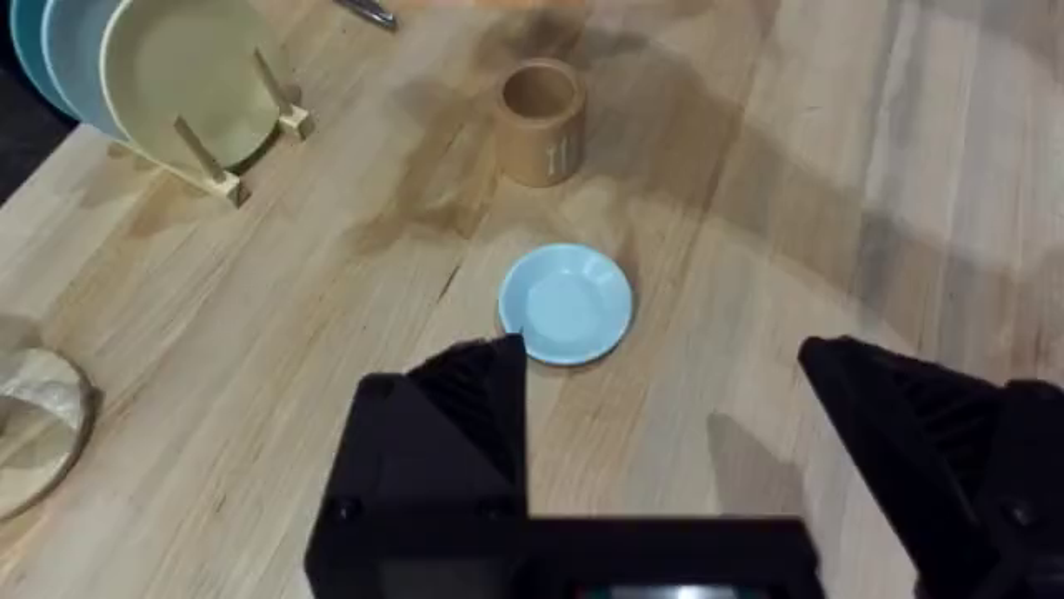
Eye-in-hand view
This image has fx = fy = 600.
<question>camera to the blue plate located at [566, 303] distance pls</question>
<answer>Around 365 mm.</answer>
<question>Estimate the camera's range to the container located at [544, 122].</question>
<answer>359 mm or so.</answer>
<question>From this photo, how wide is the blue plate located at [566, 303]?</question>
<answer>I'd say 79 mm.</answer>
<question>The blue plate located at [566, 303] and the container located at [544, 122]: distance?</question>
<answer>Approximately 108 mm.</answer>
